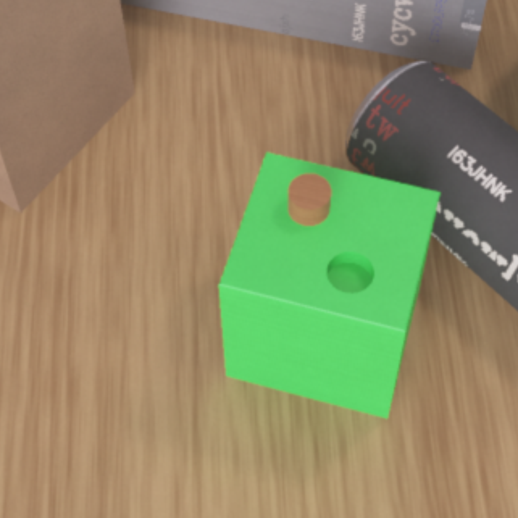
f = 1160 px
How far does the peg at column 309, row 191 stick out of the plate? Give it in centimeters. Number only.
1

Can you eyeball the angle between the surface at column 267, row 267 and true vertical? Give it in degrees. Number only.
90

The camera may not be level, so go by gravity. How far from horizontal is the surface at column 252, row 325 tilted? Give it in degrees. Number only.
90

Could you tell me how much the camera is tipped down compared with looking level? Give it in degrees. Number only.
60

